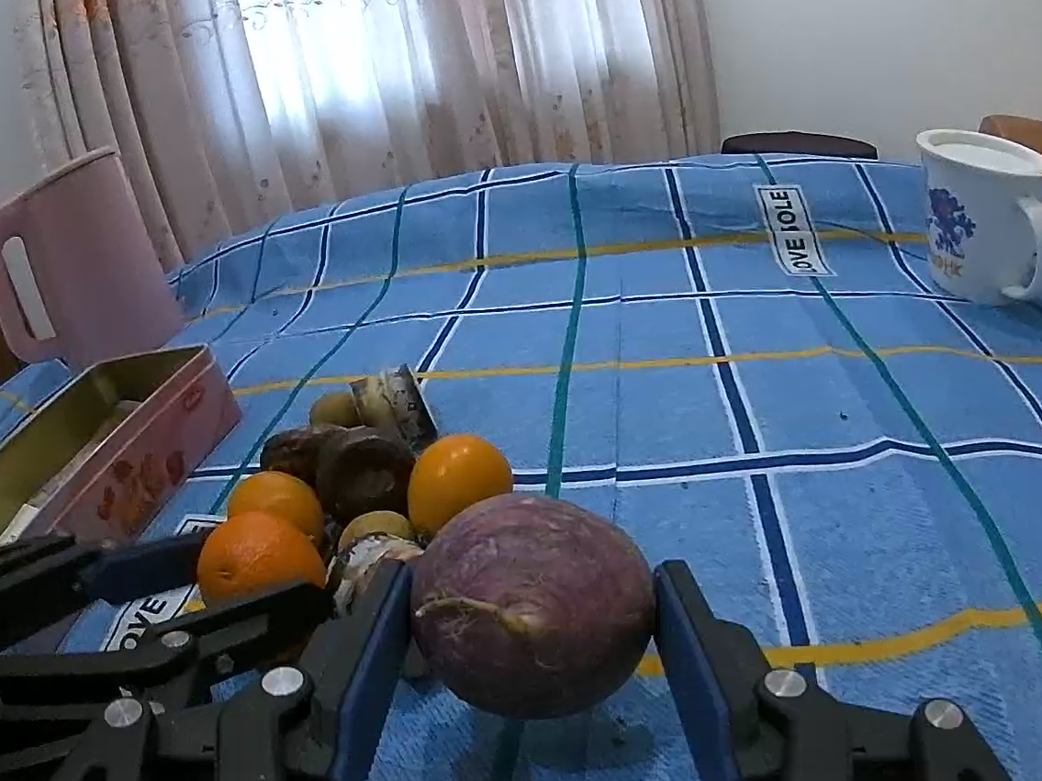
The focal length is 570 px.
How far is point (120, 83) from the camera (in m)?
0.71
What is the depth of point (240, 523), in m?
0.15
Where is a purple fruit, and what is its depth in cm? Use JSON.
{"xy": [534, 605], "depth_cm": 9.2}
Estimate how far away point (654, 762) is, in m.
0.11
